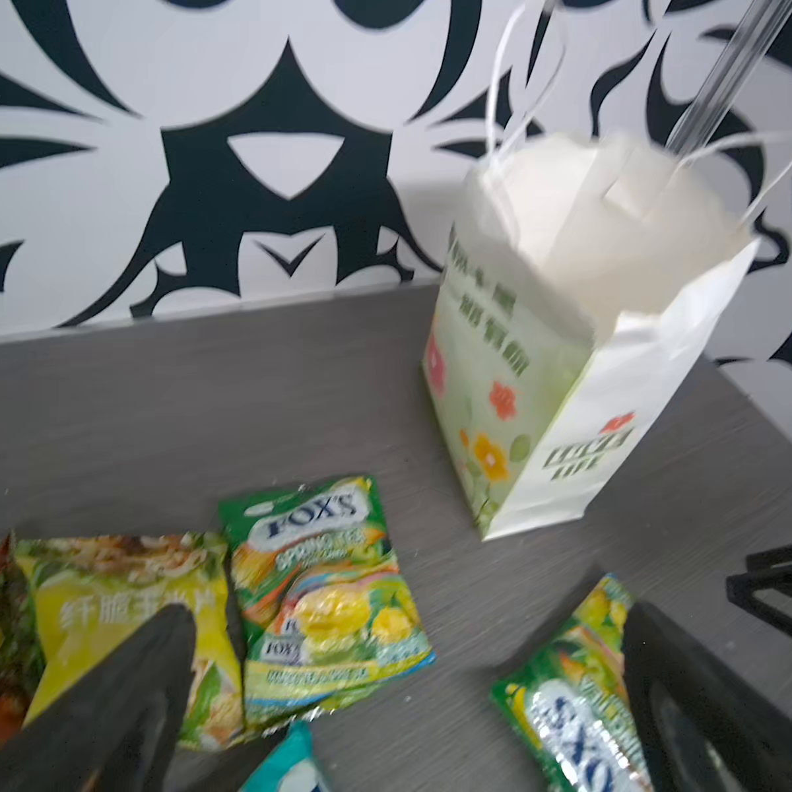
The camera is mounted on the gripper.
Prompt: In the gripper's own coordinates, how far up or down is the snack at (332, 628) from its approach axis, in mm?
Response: Go 196 millimeters down.

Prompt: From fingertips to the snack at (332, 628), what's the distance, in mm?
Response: Estimated at 246 millimeters.

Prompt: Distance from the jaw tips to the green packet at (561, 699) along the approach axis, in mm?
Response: Around 121 millimeters to go.

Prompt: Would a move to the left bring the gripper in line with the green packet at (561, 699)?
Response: No.

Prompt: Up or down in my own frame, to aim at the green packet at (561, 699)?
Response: Direction: down.

